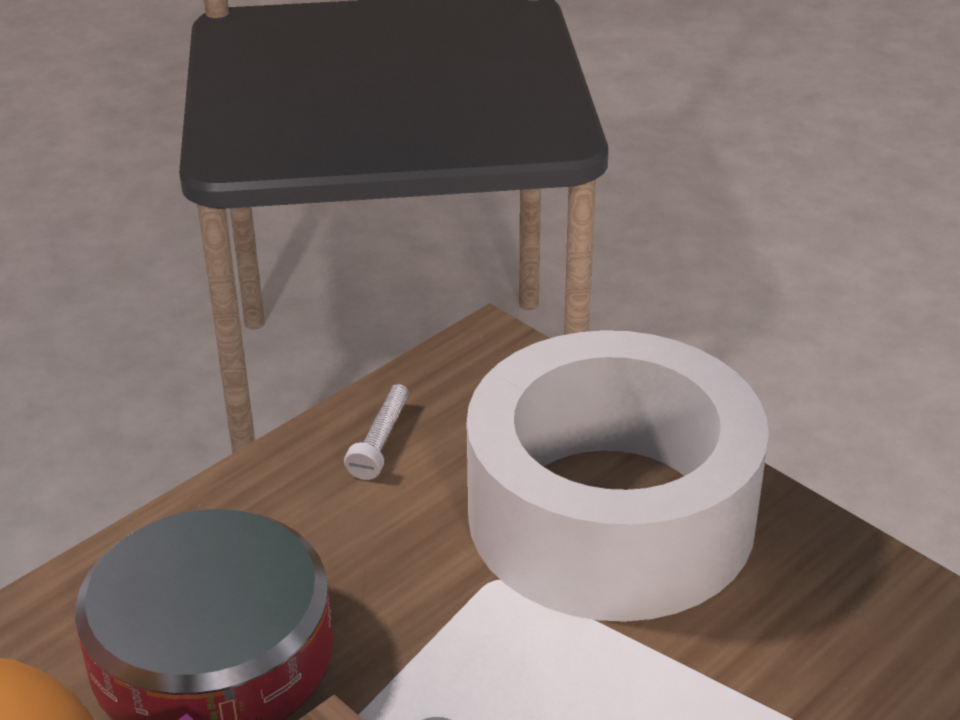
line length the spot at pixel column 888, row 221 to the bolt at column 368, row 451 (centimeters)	185.2
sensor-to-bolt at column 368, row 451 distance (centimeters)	61.1
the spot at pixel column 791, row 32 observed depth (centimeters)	282.9
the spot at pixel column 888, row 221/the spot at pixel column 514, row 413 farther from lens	spot at pixel column 888, row 221
